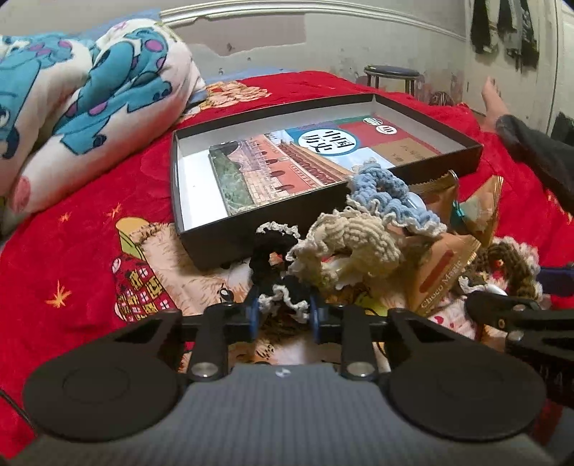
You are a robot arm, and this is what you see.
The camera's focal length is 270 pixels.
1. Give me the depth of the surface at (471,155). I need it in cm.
23.1
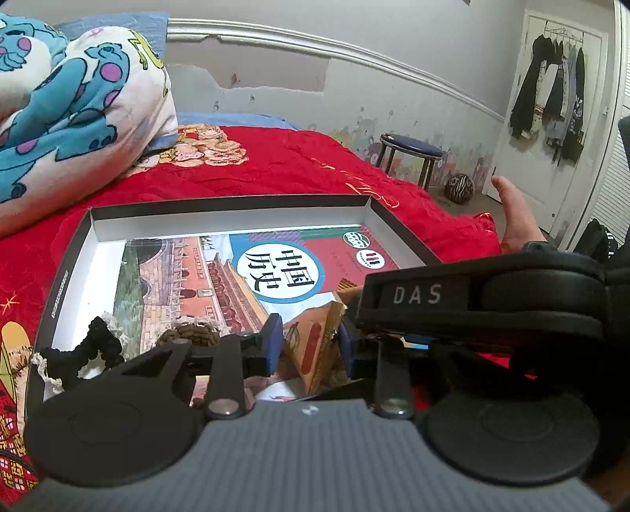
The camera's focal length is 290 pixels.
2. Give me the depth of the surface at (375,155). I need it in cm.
160.9
